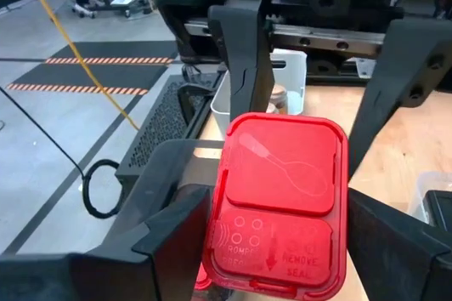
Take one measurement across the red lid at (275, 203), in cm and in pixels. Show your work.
Real span ≈ 4.5 cm
Opposite edges: (215, 194), (346, 214)
Span in pixels = √((346 − 215)² + (214 − 194)²) = 133 px
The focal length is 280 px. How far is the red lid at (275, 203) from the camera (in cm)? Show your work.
Distance = focal length × real span / span in pixels = 280 × 4.5 / 133 = 9.5 cm
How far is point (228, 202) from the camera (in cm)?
9.7
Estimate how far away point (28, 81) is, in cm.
267.6
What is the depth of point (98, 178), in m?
1.545
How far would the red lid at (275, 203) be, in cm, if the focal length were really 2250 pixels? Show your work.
Distance = focal length × real span / span in pixels = 2250 × 4.5 / 133 = 76.1 cm
